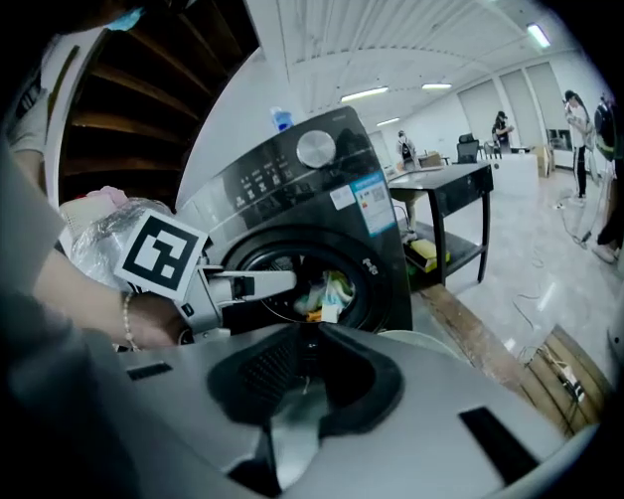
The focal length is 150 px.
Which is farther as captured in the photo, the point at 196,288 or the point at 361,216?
the point at 361,216

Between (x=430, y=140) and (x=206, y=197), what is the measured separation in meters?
4.734

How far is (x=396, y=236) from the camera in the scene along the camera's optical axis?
268mm

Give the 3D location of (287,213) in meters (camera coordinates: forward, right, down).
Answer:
(0.253, -0.042, -0.063)

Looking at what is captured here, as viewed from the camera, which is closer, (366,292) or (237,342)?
(237,342)

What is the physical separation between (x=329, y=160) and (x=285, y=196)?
9.1 cm

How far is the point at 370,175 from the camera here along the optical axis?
0.223m

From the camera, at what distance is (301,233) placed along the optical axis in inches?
10.66

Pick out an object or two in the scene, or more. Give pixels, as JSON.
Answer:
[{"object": "shelf", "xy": [454, 199]}]

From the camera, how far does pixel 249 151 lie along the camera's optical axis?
8.21 inches

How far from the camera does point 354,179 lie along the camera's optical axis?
22.7cm

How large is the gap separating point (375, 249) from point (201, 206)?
351 mm

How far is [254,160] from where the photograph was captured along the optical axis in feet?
0.703

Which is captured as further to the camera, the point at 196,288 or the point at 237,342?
the point at 196,288

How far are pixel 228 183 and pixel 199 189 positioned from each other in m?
0.070

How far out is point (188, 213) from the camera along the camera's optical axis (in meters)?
0.257

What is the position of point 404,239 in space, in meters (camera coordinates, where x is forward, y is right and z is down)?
(0.879, 0.601, -0.068)

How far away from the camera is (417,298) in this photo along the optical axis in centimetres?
63.4
